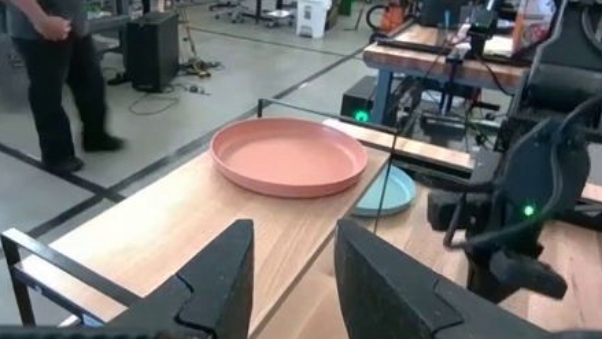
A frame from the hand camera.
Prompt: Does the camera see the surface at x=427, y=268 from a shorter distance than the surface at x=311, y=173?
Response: Yep

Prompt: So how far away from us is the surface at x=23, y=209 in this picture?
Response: 2087 millimetres

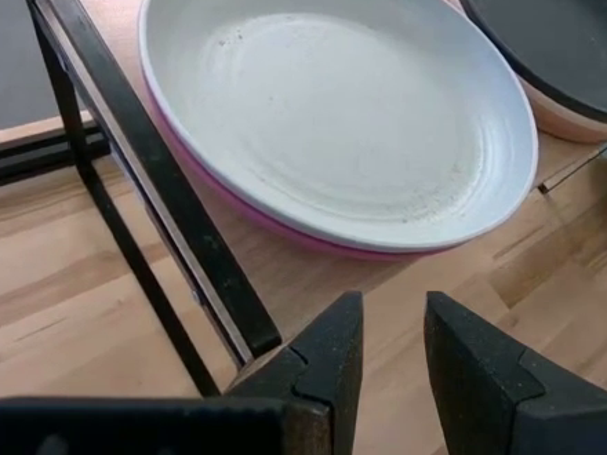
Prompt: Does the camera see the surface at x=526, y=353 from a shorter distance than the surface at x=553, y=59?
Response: Yep

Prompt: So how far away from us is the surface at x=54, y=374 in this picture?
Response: 290 millimetres

